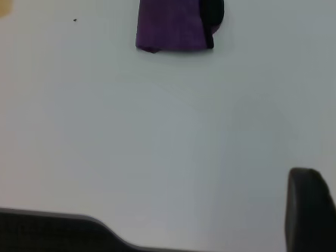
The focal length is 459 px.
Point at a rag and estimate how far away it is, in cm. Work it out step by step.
Location: (177, 14)
Edge pixels: (139, 9), (224, 10)
Apparent size = sqrt((224 - 139)^2 + (10 - 9)^2) = 85 px
True size: about 11.4 cm
Depth = focal length * true size / apparent size = 459 * 11.4 / 85 = 61.6 cm
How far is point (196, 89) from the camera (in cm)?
54.4
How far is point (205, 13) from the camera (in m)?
0.589
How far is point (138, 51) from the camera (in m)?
0.571
